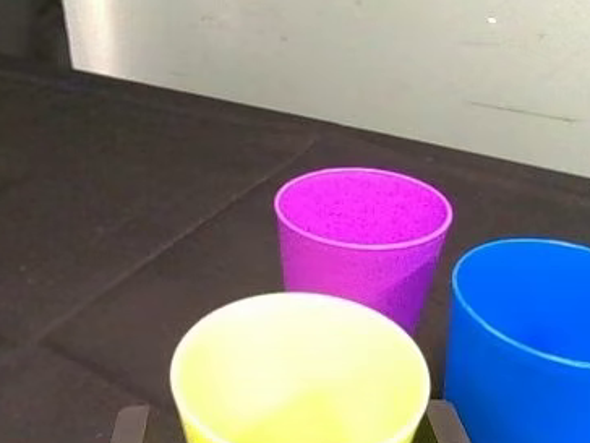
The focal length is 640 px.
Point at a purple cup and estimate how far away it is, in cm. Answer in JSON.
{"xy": [355, 262], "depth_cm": 21.0}
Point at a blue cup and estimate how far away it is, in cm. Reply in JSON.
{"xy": [568, 335], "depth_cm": 21.7}
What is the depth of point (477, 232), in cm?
37.9
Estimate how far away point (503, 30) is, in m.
0.665
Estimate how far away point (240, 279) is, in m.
0.340
